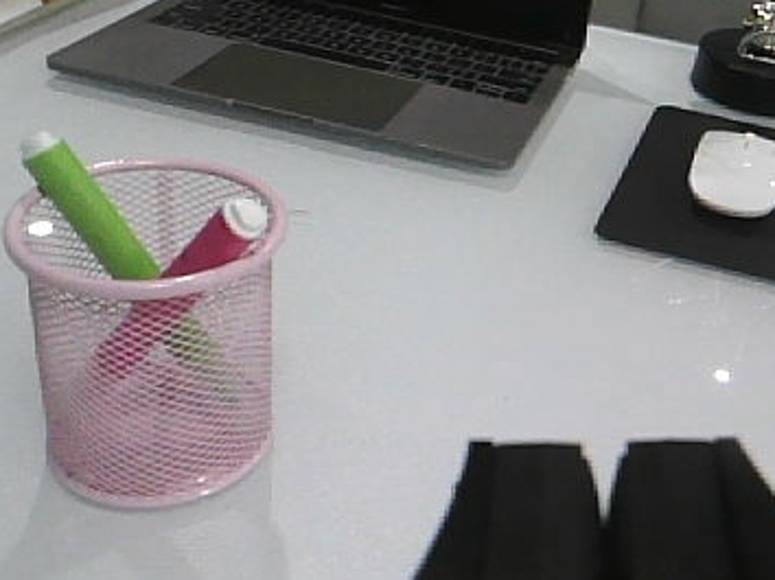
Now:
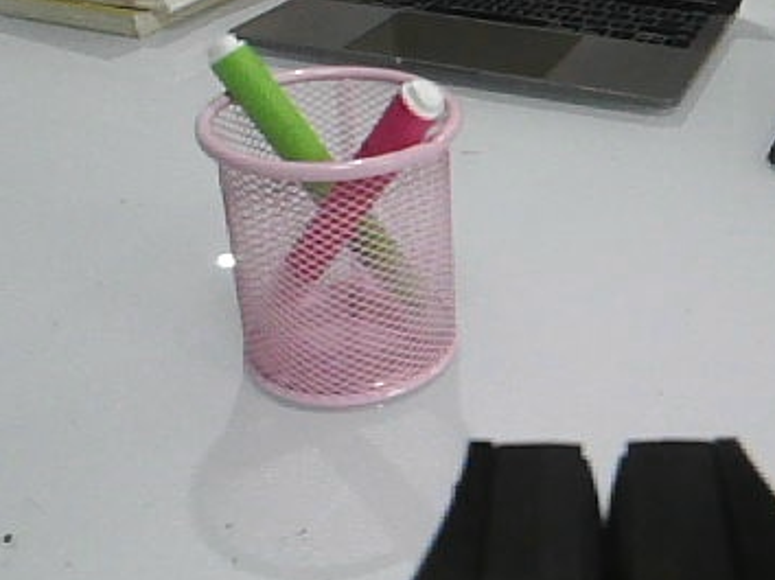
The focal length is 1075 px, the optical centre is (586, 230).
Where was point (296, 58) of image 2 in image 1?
[120, 91]
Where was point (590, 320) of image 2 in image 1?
[409, 408]
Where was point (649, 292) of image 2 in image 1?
[470, 377]
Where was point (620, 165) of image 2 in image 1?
[451, 231]
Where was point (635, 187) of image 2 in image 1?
[465, 257]
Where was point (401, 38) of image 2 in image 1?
[233, 76]
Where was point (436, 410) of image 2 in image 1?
[246, 510]
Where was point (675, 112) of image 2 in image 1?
[508, 175]
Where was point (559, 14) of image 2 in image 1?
[400, 56]
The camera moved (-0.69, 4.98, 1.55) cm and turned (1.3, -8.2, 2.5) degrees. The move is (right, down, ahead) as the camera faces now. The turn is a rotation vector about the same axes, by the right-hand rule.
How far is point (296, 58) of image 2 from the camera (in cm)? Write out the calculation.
Same point in image 1: (120, 91)
Lens distortion: small
With the camera's turn undone = (120, 91) rotated by (-1.3, 8.2, -2.5) degrees = (289, 138)
Disparity in y = 138 - 58 = 80 px
Pixels from centre = 138 - 230 = -92 px
Depth = (focal length * move down - pixels from centre * move ahead) / disparity = (1075 * 4.98 - (-92) * 1.55) / 80 = (5353.5 - (-142.6)) / 80 = 5496.1 / 80 = 68.7 cm
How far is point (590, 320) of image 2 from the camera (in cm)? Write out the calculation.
Same point in image 1: (409, 408)
Lens distortion: small
With the camera's turn undone = (409, 408) rotated by (-1.3, 8.2, -2.5) degrees = (572, 435)
Disparity in y = 435 - 320 = 115 px
Pixels from centre = 435 - 230 = 205 px
Depth = (focal length * move down - pixels from centre * move ahead) / disparity = (1075 * 4.98 - 205 * 1.55) / 115 = (5353.5 - 317.75) / 115 = 5035.75 / 115 = 43.8 cm
